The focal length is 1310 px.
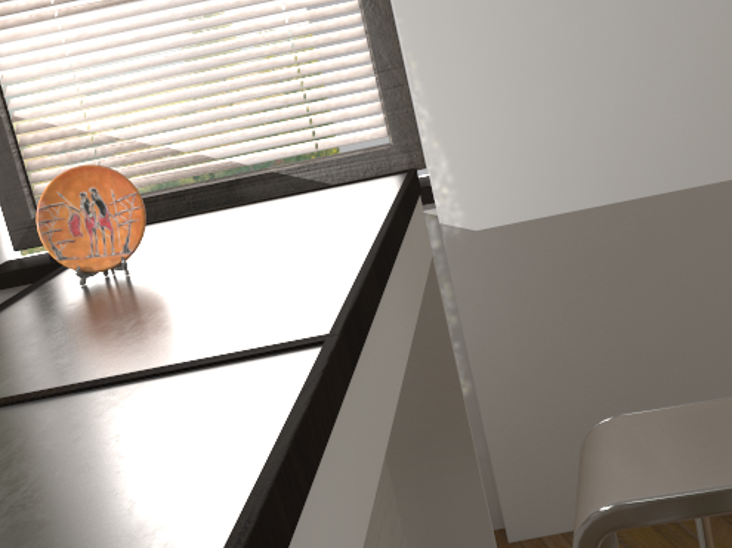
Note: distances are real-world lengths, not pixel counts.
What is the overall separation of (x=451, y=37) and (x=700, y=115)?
2.18 ft

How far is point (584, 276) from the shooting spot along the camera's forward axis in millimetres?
3434

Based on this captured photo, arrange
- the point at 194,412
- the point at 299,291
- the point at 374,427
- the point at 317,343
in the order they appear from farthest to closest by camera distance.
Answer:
the point at 299,291, the point at 374,427, the point at 317,343, the point at 194,412

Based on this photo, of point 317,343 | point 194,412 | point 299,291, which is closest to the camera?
point 194,412

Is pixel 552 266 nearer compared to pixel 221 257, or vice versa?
pixel 221 257

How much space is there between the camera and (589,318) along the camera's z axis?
346 cm

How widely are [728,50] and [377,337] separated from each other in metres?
1.86

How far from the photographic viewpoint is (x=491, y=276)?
11.3 feet

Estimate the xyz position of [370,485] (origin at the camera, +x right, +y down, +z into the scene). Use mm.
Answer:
(5, 240, 1486)

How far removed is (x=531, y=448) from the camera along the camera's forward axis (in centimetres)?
354

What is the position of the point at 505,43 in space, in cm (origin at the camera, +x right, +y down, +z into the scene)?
(35, -58, 333)

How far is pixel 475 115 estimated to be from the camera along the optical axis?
338cm

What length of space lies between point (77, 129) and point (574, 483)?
1703 mm

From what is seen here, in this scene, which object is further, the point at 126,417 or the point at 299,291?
the point at 299,291

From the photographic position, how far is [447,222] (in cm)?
344

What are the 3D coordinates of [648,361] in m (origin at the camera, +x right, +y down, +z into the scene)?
(0.76, 0.23, 3.46)

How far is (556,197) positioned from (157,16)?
1.22m

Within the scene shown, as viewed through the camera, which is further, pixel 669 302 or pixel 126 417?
pixel 669 302

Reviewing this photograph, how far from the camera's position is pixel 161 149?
12.4ft

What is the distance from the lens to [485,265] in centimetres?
345

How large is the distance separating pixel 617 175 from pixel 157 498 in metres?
2.49

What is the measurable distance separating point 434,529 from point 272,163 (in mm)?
12294

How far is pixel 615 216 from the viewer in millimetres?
3394
